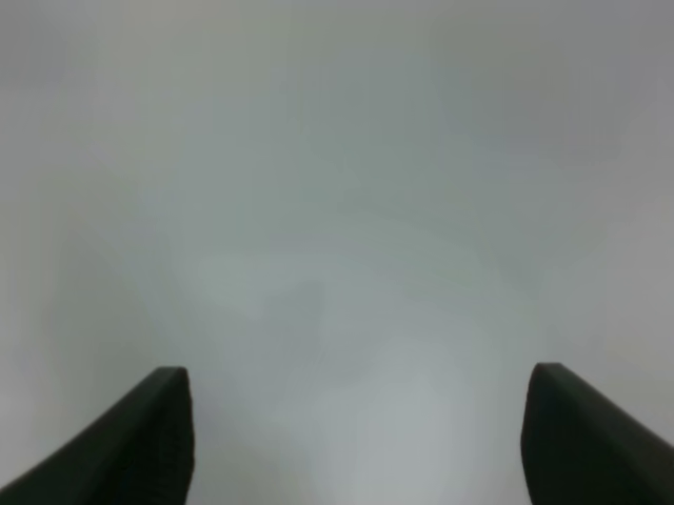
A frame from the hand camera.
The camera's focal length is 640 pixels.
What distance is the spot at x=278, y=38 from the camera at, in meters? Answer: Depth: 0.215 m.
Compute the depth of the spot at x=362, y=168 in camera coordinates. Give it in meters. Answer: About 0.230 m.
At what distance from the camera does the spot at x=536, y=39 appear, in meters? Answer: Around 0.220 m.
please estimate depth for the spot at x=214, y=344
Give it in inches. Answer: Roughly 9.8 in.
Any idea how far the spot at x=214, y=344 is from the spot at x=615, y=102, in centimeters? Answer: It's about 17.2 cm.
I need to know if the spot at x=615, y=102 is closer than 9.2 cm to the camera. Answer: no
